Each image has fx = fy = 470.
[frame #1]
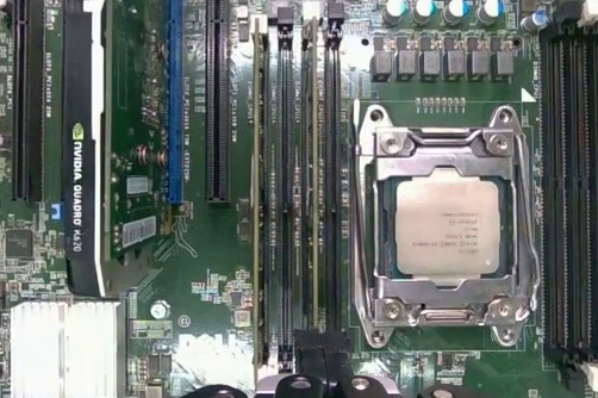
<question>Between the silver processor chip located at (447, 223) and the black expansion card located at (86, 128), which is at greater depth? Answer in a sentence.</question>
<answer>Given the silver processor chip located at (447, 223) and the black expansion card located at (86, 128), the farther one from the lens is the silver processor chip.</answer>
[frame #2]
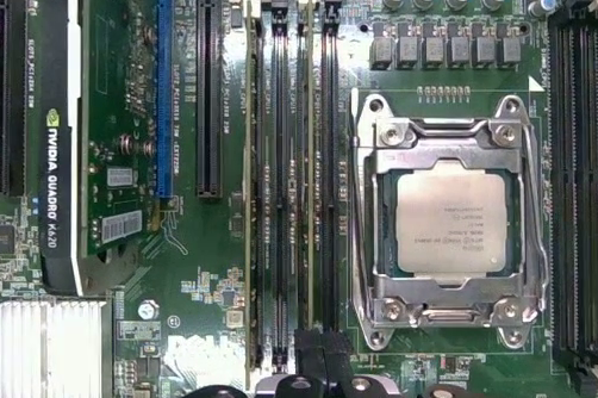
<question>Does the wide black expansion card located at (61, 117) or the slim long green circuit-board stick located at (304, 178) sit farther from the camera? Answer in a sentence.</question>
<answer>Of the wide black expansion card located at (61, 117) and the slim long green circuit-board stick located at (304, 178), the camera is farther from the slim long green circuit-board stick.</answer>
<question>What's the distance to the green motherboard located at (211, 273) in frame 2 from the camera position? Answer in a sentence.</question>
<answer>The camera sees the green motherboard located at (211, 273) in frame 2 at a depth of 192 millimeters.</answer>
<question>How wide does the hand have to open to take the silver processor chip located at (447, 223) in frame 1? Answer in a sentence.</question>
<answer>The estimated width of the silver processor chip located at (447, 223) in frame 1 is 44 millimeters.</answer>
